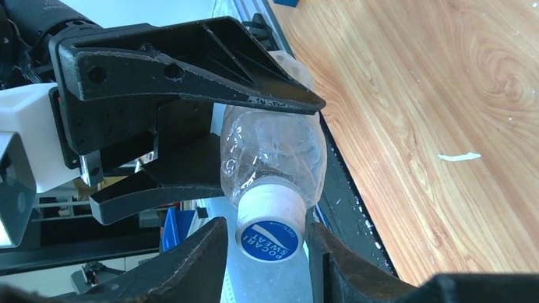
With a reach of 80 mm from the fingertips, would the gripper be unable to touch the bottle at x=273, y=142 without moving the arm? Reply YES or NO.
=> NO
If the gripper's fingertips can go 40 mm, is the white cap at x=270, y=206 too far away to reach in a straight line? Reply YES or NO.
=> NO
